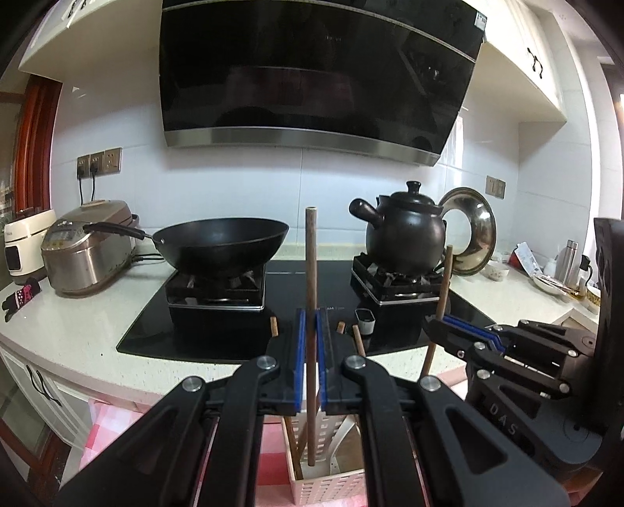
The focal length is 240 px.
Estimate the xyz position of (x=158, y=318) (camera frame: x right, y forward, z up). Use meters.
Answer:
(-0.302, 0.396, -0.122)

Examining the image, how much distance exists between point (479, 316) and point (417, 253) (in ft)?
0.762

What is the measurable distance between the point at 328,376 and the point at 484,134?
1277 millimetres

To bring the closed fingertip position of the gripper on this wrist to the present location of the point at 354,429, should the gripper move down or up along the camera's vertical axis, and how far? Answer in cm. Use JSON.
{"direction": "down", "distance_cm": 14.8}

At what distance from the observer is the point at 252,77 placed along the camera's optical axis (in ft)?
1.571

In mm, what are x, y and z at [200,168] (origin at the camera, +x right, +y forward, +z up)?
(-364, 698, 292)

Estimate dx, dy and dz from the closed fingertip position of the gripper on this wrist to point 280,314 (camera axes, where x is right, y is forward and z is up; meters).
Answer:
(-0.060, 0.340, -0.080)

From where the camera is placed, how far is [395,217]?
1.694 ft

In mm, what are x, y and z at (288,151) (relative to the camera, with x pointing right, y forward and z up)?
(-73, 735, 347)

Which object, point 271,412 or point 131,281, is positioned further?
point 131,281

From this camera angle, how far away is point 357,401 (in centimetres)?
6.6

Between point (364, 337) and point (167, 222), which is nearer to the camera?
point (364, 337)

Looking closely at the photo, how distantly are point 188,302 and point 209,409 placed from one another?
0.449 metres

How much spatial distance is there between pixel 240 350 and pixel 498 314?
0.631 metres

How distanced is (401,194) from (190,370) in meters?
0.562

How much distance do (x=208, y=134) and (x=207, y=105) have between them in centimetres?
9.4

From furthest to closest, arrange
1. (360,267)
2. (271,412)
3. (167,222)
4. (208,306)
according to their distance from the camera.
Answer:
(167,222) → (360,267) → (208,306) → (271,412)

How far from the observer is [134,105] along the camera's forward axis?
1.839 ft

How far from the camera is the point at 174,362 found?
307 millimetres

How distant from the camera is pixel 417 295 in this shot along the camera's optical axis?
0.550m

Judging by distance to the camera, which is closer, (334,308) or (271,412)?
(271,412)

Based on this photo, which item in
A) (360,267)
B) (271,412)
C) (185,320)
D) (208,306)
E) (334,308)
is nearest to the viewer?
(271,412)

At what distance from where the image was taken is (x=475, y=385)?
84 mm

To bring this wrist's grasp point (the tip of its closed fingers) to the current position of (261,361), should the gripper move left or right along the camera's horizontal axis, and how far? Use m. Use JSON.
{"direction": "left", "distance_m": 0.018}

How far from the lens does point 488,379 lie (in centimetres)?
8.0

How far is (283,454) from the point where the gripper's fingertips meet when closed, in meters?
0.292

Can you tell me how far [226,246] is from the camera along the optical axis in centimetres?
37.8
